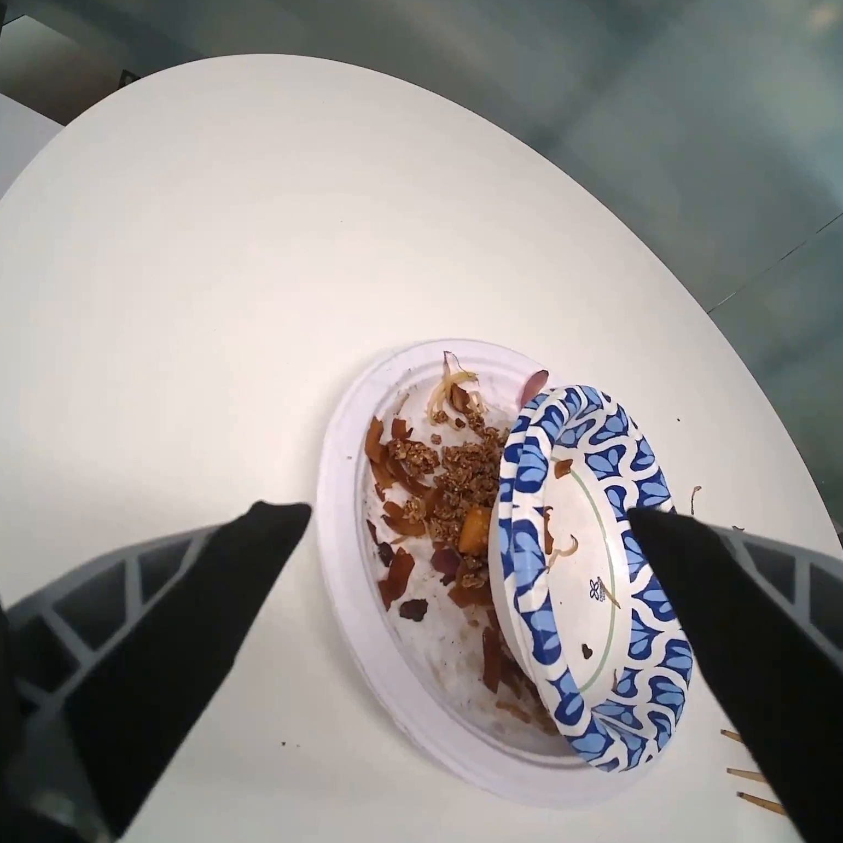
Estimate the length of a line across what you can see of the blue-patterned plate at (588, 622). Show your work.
Real span ≈ 16.4 cm
Opposite edges: (561, 386), (611, 771)
Apparent span = √((611 − 561)² + (771 − 386)²) = 388 px
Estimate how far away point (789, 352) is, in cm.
111.0
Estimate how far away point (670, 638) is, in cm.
28.9
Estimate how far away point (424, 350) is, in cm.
31.1
